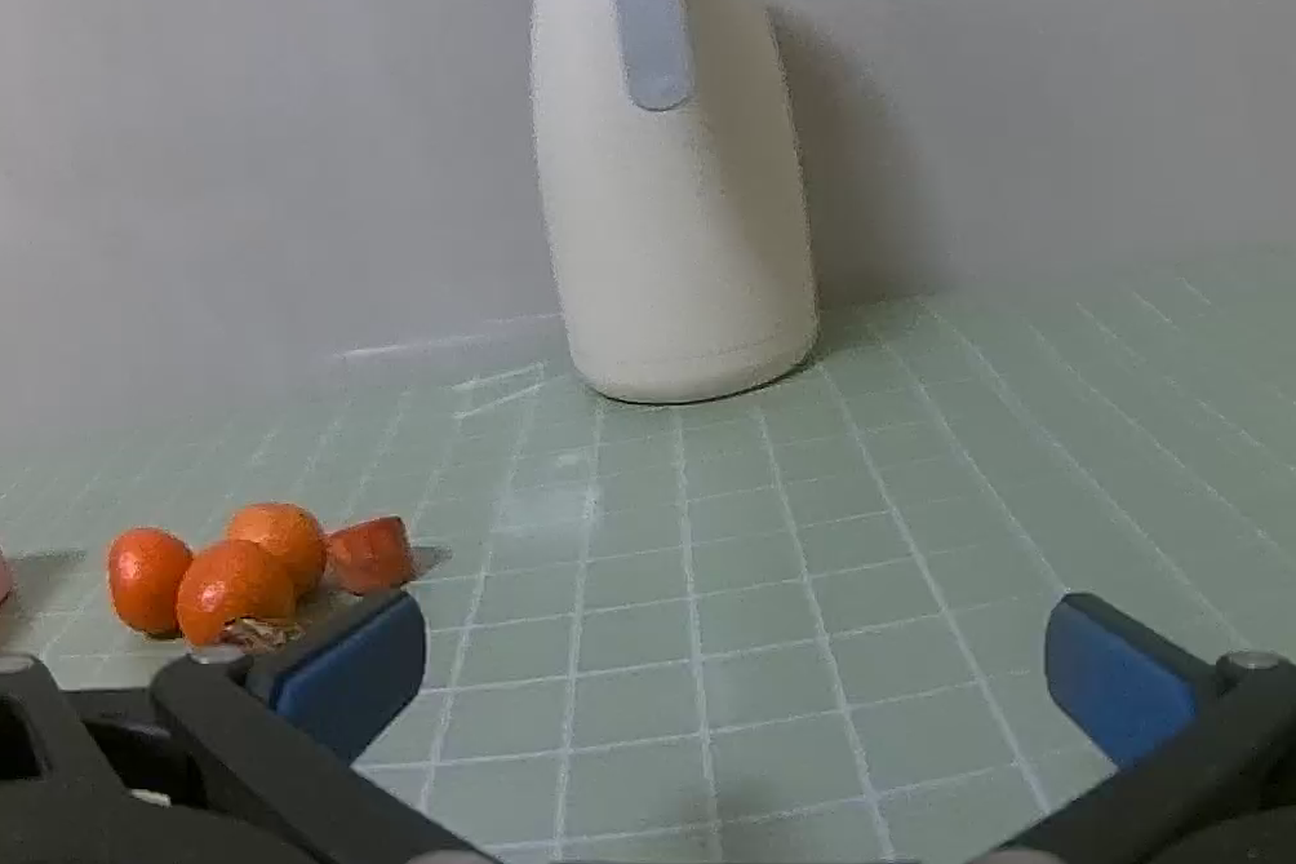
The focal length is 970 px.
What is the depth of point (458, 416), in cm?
47.9
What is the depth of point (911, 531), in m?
0.32
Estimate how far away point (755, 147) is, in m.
0.43
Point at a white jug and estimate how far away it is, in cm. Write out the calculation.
Pixel: (671, 186)
Opposite edges: (534, 132), (787, 94)
Size in pixels = sqrt((787 - 534)**2 + (132 - 94)**2) = 256 px
Physical size ~ 12.0 cm
Distance = focal length * physical size / size in pixels = 970 * 12.0 / 256 = 45.5 cm
